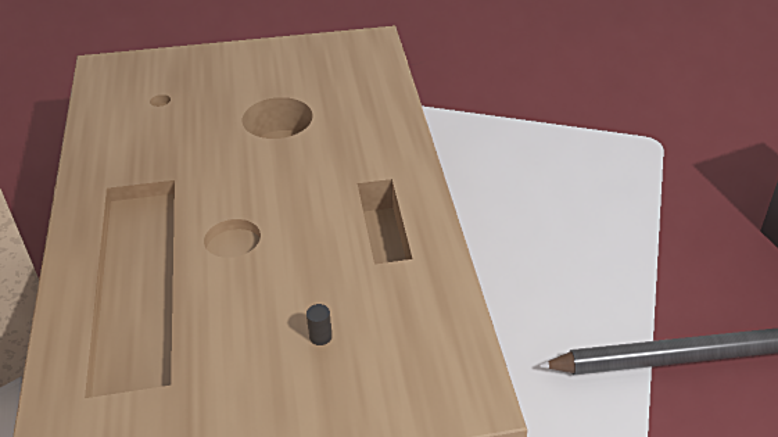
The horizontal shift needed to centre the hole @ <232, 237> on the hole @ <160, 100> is 7.8 centimetres.
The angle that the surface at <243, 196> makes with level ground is 0°.
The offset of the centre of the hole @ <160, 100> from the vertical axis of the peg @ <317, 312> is 12.5 centimetres.
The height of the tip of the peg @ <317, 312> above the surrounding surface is 0.9 centimetres.
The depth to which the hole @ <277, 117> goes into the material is 1.4 centimetres.
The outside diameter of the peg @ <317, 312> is 0.6 centimetres.
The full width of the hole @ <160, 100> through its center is 0.7 centimetres.
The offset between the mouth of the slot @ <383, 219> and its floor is 1.2 centimetres.
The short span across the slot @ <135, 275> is 2.0 centimetres.
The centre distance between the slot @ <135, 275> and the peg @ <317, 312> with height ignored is 5.8 centimetres.
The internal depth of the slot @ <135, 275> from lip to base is 0.5 centimetres.
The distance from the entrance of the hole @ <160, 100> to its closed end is 0.3 centimetres.
